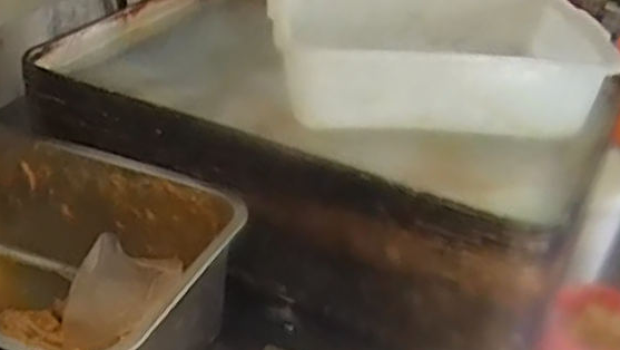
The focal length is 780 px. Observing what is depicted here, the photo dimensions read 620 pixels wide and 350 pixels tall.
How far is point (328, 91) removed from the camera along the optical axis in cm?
77.7

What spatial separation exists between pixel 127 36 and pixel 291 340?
1.440ft

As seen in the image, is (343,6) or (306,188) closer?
(306,188)

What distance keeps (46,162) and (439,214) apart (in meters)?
0.402

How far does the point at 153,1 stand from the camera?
1.055 m

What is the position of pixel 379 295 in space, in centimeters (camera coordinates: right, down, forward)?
(7.1, 12.4, 79.0)

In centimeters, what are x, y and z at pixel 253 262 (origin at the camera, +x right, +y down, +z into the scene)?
(-6.1, 9.4, 82.8)

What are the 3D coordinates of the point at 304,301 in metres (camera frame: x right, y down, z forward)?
(-0.006, 0.136, 0.830)

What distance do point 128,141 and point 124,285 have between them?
0.294 meters

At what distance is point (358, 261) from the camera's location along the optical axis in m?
0.775

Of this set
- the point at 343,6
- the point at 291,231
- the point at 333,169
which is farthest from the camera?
the point at 343,6

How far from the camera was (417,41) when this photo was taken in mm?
1022

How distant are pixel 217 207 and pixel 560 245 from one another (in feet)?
1.041

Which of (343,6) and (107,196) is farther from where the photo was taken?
(343,6)

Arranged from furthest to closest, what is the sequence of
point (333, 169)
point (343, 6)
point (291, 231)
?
1. point (343, 6)
2. point (291, 231)
3. point (333, 169)

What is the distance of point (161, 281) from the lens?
0.584 metres

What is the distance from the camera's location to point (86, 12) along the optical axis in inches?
53.11

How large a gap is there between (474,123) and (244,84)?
296 mm

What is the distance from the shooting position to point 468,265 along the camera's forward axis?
2.368 feet

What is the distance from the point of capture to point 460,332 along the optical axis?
0.778 m

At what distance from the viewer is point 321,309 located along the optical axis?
0.829 metres

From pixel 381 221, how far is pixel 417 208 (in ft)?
0.146

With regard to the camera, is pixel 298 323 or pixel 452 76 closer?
pixel 452 76
